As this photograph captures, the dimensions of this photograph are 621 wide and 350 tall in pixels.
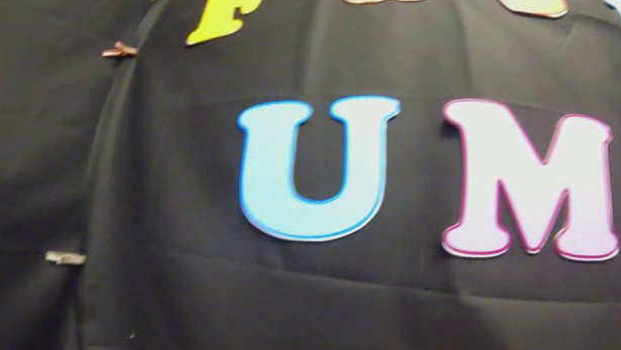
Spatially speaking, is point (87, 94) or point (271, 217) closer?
point (271, 217)

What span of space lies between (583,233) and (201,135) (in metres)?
0.828

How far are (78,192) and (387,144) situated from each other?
2.664ft

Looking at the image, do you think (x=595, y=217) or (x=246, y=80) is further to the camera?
(x=246, y=80)

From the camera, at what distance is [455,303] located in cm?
47.4

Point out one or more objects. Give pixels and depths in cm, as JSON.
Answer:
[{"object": "black cloth wall", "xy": [307, 308], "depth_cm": 55.4}]

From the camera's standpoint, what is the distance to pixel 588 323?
368 millimetres

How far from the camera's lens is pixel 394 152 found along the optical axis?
1.938 feet

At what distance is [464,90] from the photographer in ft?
1.918

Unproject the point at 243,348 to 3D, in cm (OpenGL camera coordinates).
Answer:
(-13.9, -39.4, -56.7)

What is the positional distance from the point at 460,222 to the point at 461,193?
0.059 m

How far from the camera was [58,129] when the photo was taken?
71.9 centimetres

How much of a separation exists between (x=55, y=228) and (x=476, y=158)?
1002mm

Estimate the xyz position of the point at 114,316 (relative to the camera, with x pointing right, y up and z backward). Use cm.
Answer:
(-52.8, -40.1, -68.3)

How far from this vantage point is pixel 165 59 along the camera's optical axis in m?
0.888

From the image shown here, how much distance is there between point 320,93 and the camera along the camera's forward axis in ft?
2.225

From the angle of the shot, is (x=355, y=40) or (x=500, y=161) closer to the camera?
(x=500, y=161)

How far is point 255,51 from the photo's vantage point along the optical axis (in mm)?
773
